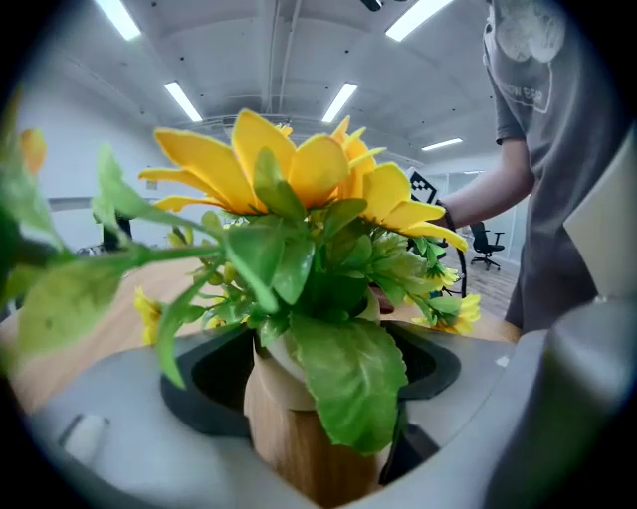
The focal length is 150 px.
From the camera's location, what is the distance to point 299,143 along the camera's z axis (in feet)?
11.222

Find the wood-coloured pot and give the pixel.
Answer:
(289,442)

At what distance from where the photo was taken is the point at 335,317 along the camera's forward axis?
0.087 m
